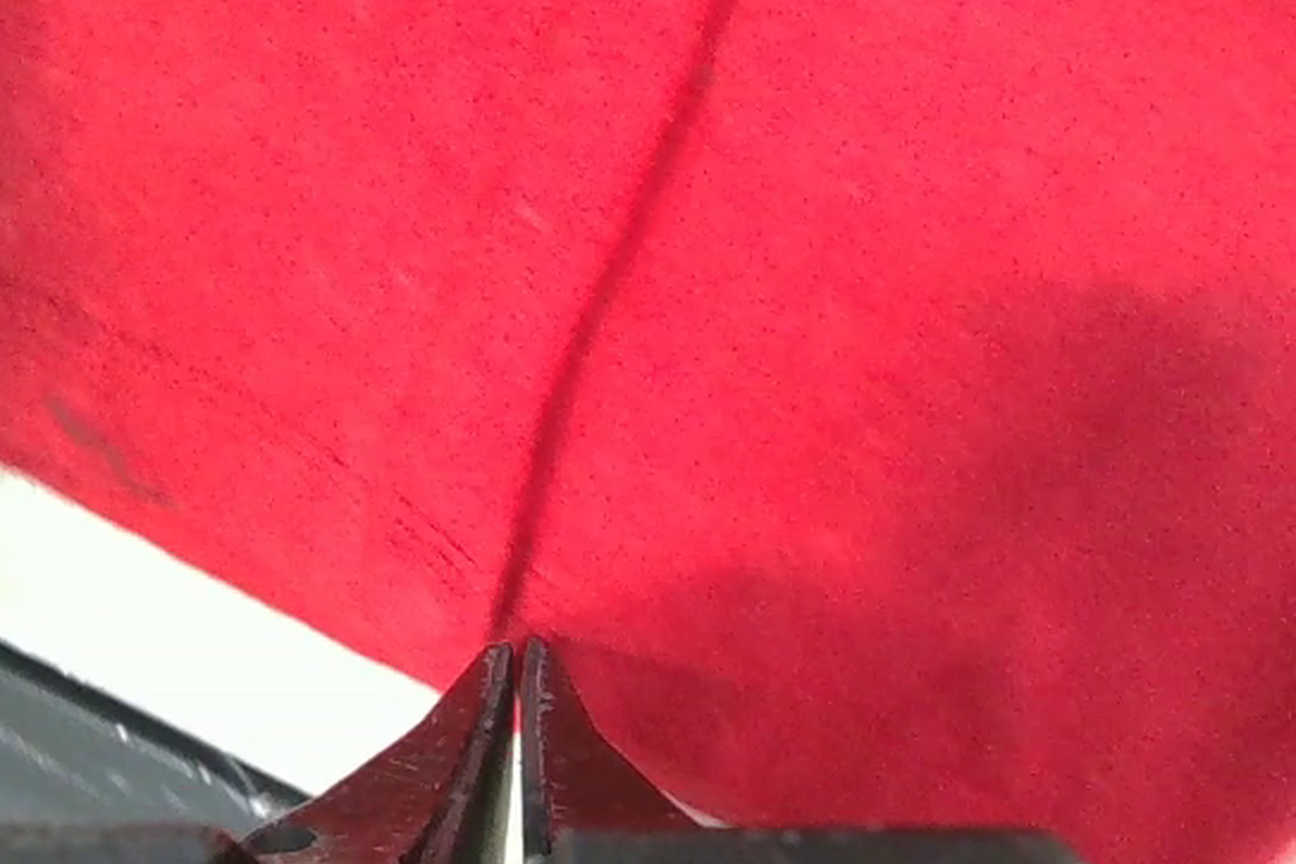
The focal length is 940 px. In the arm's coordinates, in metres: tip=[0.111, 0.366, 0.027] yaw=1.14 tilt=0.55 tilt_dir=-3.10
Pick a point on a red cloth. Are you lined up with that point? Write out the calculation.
Red cloth: pixel (805, 352)
Spot straight below the gripper: (540, 638)
Gap right in the image ≈ 0.039 m
Gap up in the image ≈ 0.050 m
Image right, in the arm's axes = (cos(yaw), sin(yaw)) = (cos(1.14), sin(1.14)) = (0.418, 0.909)
Image up, in the arm's axes = (-sin(yaw), cos(yaw)) = (-0.909, 0.418)
Move = gap right × image right + gap up × image up = 0.039 × (0.418, 0.909) + 0.050 × (-0.909, 0.418) = (-0.029, 0.056) m
New position = tip + move = (0.111, 0.366) + (-0.029, 0.056) = (0.082, 0.422) m
Distance to move = √((-0.029)² + 0.056²) = 0.063 m
Lined up (within 0.02 m)? 0.063 ≥ 0.02, so no
